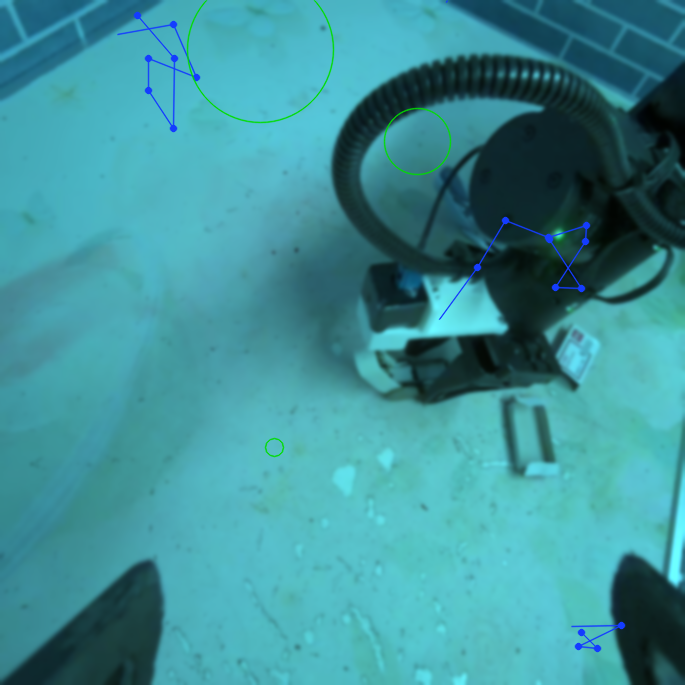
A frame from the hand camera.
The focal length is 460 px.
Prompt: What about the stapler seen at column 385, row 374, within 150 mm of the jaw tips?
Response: no

